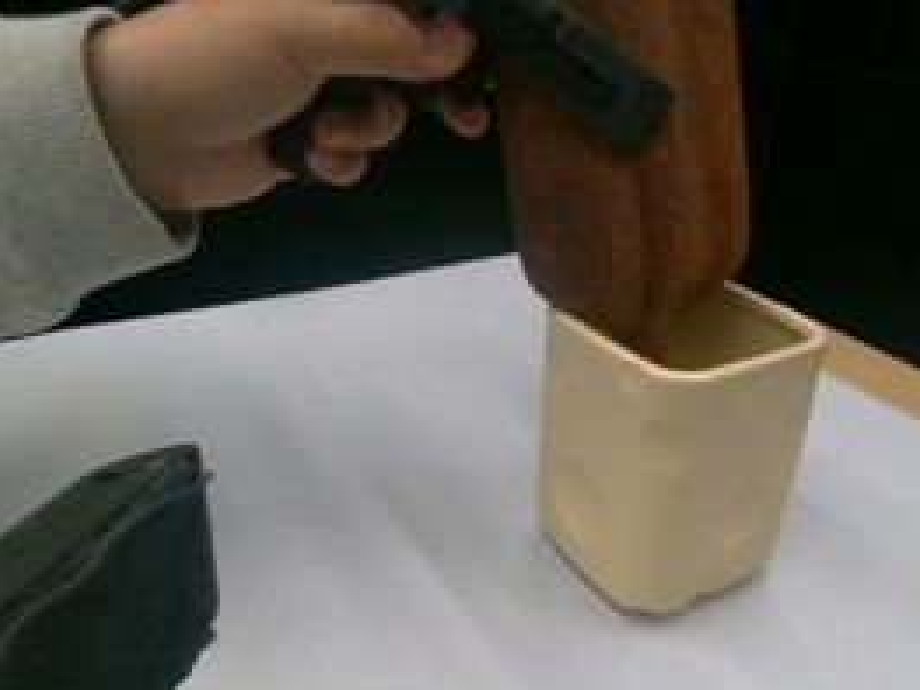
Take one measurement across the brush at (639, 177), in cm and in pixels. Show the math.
Actual size ≈ 8.5 cm
Endpoints: (510, 187), (747, 170)
Size in the image = sqrt((747 - 510)^2 + (187 - 170)^2) = 238 px
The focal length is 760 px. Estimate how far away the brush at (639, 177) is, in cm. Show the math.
Distance from the camera = focal length * actual size / size in the image = 760 * 8.5 / 238 = 27.1 cm
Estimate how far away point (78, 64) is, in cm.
23.3
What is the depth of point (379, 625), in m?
0.292
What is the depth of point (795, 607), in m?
0.306
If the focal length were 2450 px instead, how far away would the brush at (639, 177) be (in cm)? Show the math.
Distance from the camera = focal length * actual size / size in the image = 2450 * 8.5 / 238 = 87.5 cm
